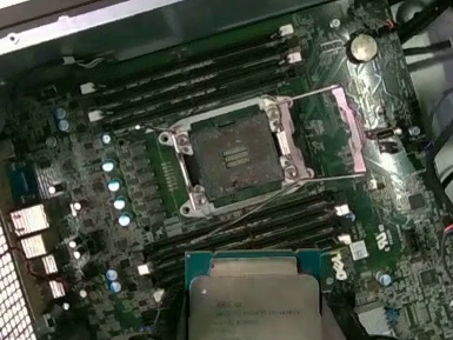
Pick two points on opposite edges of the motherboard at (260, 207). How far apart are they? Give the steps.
Physical span ≈ 29.2 cm
Edge pixels: (28, 256), (421, 174)
Span in the image = √((421 - 28)² + (256 - 174)²) = 401 px
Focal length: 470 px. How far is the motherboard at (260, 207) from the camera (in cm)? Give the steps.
Distance from the camera = focal length × physical span / span in the image = 470 × 29.2 / 401 = 34.2 cm
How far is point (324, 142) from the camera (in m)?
0.35
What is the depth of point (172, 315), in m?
0.14
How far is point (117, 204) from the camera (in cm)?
34.0
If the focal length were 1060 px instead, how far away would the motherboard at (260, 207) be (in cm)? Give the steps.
Distance from the camera = focal length × physical span / span in the image = 1060 × 29.2 / 401 = 77.2 cm
